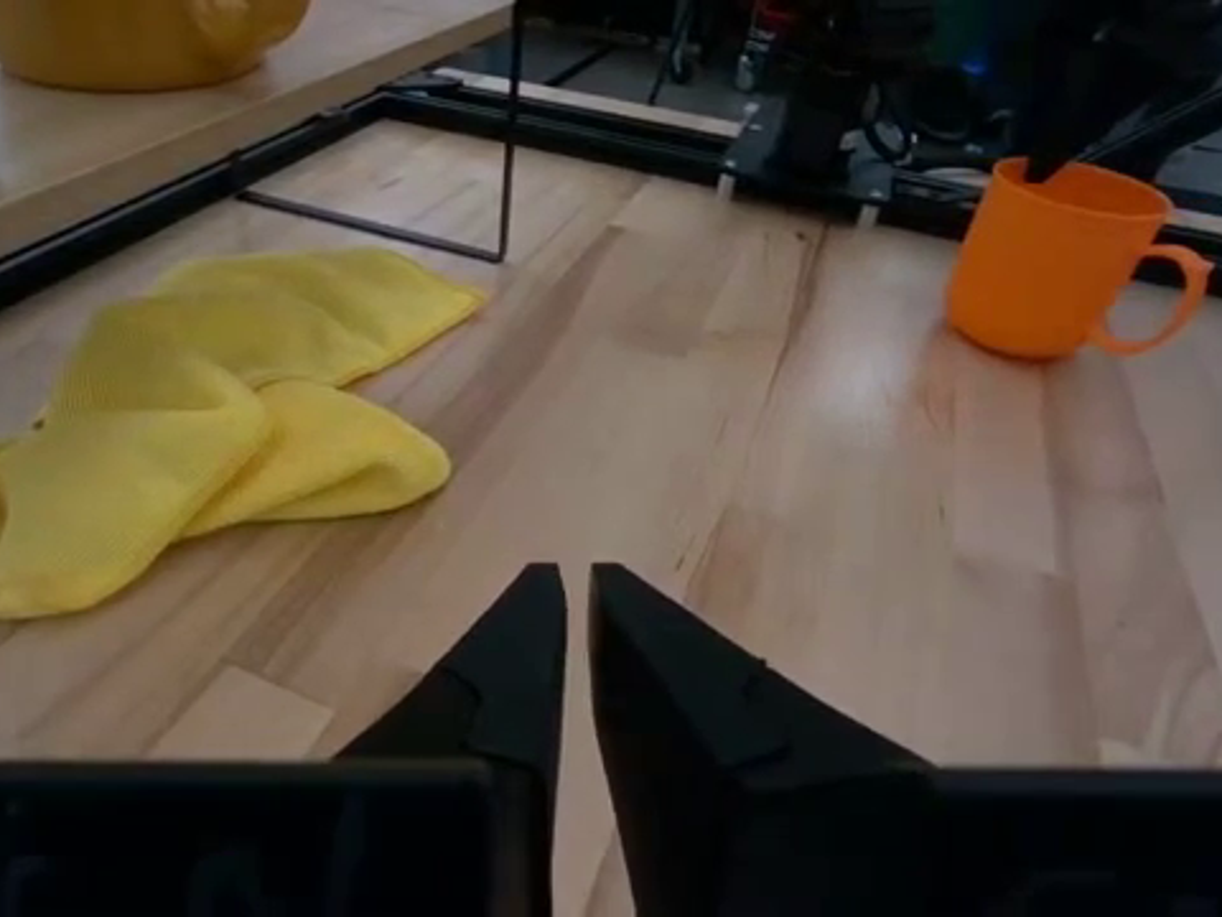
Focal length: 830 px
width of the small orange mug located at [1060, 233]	12.8 cm.
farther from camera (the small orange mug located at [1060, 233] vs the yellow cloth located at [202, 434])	The small orange mug.
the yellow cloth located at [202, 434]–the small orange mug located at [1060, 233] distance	43.9 cm.
